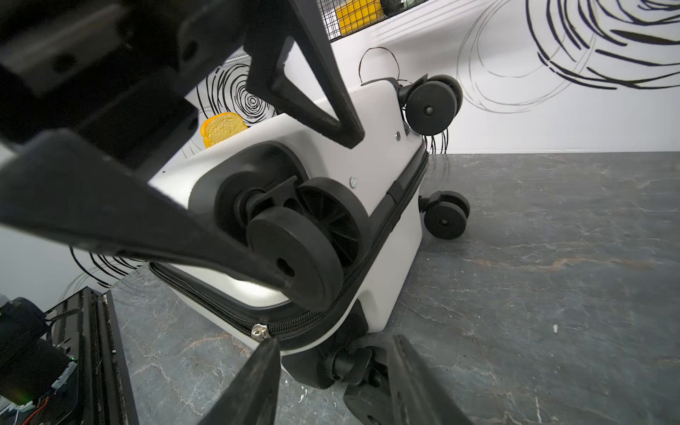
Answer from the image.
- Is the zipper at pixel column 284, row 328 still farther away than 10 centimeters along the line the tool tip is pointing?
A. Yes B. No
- B.
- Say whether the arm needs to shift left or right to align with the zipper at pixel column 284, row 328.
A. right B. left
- B.
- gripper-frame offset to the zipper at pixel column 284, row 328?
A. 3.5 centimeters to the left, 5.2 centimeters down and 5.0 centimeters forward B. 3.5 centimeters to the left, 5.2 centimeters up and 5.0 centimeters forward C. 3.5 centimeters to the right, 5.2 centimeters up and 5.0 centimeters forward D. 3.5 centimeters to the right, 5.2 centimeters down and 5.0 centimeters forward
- A.
